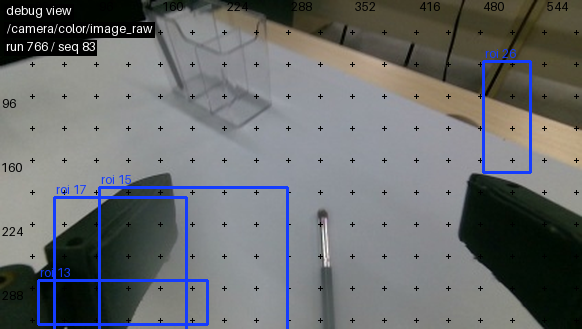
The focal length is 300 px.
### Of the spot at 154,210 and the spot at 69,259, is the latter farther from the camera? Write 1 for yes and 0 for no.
0

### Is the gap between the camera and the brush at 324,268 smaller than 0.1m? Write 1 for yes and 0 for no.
0

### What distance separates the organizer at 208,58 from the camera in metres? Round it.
0.28m

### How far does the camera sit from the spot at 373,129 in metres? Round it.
0.32m

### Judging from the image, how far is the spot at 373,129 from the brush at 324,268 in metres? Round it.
0.17m

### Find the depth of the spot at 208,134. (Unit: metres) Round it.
0.32m

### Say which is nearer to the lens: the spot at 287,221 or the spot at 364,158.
The spot at 287,221

